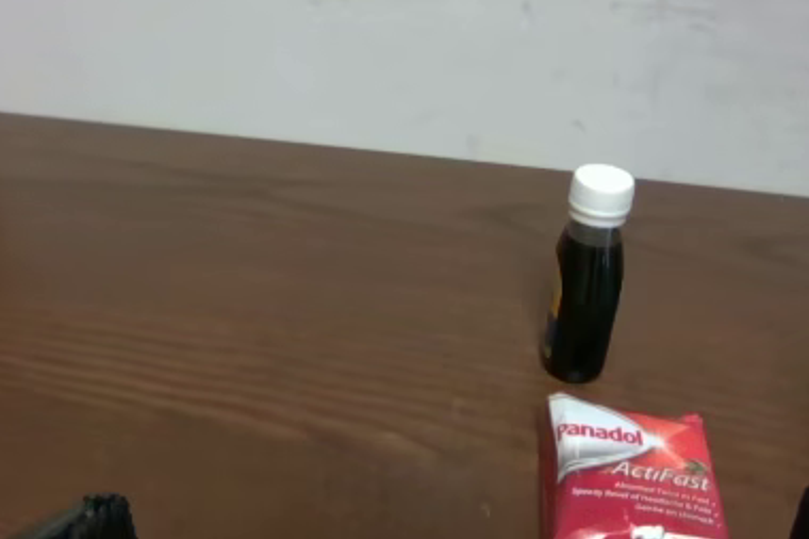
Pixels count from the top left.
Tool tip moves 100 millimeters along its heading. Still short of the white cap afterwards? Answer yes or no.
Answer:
yes
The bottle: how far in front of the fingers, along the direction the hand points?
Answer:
Approximately 232 millimeters.
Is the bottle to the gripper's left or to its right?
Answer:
right
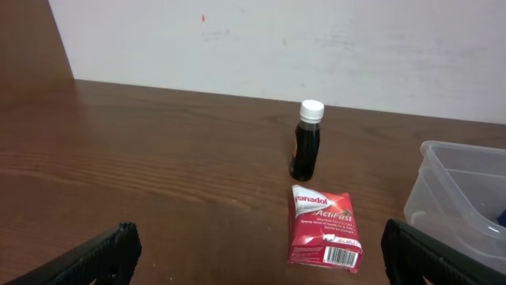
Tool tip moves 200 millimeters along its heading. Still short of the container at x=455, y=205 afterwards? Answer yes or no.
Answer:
no
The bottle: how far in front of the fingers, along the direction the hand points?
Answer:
Approximately 233 millimeters.
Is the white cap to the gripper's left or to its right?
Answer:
right
